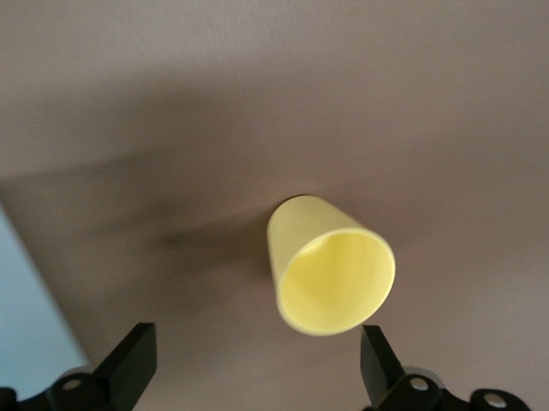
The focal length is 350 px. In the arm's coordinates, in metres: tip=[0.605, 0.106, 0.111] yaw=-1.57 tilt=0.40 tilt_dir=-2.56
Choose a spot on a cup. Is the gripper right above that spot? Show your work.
Cup: pixel (340, 279)
Where the gripper would land: (232, 215)
Gap right in the picture ≈ 0.072 m
Gap up in the picture ≈ -0.037 m
Picture right, in the arm's axes = (cos(yaw), sin(yaw)) = (cos(-1.57), sin(-1.57)) = (0.001, -1.000)
Picture up, in the arm's axes = (-sin(yaw), cos(yaw)) = (1.000, 0.001)
Move = gap right * picture right + gap up * picture up = 0.072 * (0.001, -1.000) + (-0.037) * (1.000, 0.001) = (-0.037, -0.072) m
Goal = tip + move = (0.605, 0.106) + (-0.037, -0.072) = (0.568, 0.034) m
Length of the move = sqrt((-0.037)^2 + (-0.072)^2) = 0.081 m
Lined up (within 0.02 m)? 0.081 >= 0.02, so no
